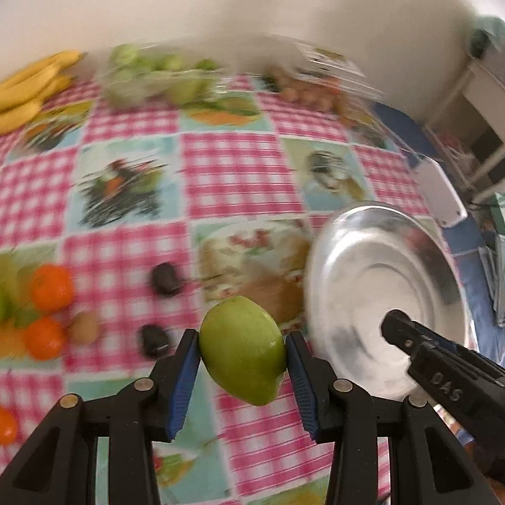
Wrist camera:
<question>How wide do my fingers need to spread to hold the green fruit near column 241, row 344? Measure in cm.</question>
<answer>About 3.7 centimetres, judging by the image.</answer>
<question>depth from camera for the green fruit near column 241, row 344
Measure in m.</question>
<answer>The green fruit near column 241, row 344 sits about 0.102 metres away.</answer>
